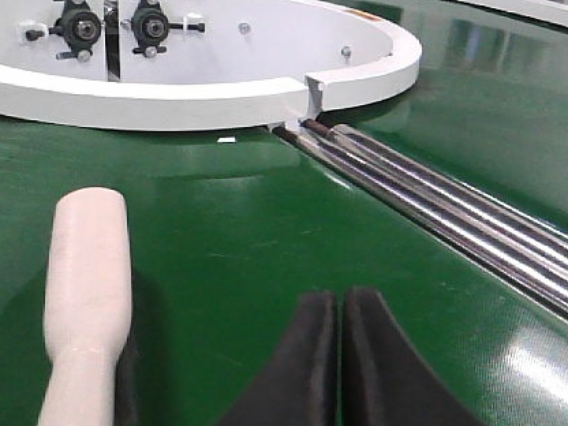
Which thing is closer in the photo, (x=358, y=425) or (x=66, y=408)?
(x=358, y=425)

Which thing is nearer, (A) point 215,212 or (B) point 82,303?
(B) point 82,303

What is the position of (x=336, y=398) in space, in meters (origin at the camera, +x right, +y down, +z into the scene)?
(0.008, 0.029, 0.108)

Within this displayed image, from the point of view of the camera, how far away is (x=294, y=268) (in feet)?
1.48

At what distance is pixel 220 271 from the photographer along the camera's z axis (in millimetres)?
444

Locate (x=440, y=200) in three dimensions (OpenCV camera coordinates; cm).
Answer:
(13.3, -1.1, 56.1)

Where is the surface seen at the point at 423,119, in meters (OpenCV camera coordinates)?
(0.158, -0.105, 0.742)

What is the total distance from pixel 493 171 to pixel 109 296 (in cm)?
42.3

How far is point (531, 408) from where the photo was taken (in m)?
0.35

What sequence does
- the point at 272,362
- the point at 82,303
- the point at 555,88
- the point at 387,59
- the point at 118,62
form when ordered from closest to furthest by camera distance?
the point at 272,362 → the point at 82,303 → the point at 387,59 → the point at 555,88 → the point at 118,62

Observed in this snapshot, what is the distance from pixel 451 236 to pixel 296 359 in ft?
1.41

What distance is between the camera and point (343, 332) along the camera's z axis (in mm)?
105

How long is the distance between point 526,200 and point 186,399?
1.201ft

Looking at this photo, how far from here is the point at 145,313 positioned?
0.40 metres

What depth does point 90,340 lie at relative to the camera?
11.23 inches

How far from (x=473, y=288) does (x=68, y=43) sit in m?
0.79

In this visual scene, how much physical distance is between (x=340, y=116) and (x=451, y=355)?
1.312 feet

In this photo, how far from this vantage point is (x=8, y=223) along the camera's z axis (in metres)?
0.48

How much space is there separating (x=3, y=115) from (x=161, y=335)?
0.35 meters

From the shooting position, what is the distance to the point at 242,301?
1.366 ft

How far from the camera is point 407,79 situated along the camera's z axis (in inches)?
31.07

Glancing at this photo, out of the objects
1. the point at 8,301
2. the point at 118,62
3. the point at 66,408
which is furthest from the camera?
the point at 118,62

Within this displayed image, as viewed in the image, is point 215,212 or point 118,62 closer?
point 215,212
